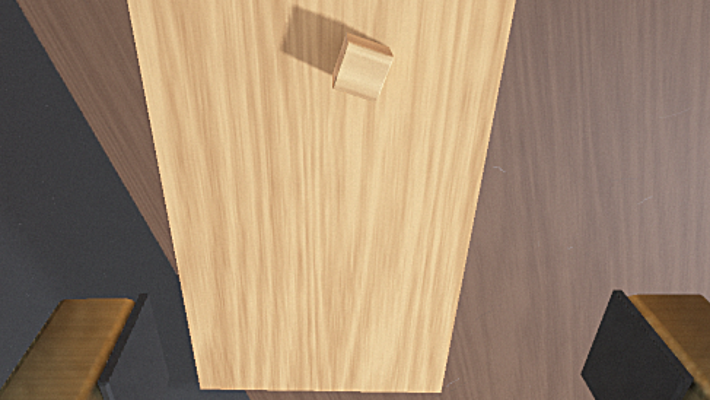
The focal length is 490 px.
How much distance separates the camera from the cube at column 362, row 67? About 27.2 centimeters
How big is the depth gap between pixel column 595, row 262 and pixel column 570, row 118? About 5.6 centimeters
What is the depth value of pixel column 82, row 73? About 29.2 centimeters
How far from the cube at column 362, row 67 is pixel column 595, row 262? About 23.6 centimeters
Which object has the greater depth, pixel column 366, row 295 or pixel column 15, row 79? Pixel column 15, row 79
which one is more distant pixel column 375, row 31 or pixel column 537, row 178 Pixel column 537, row 178
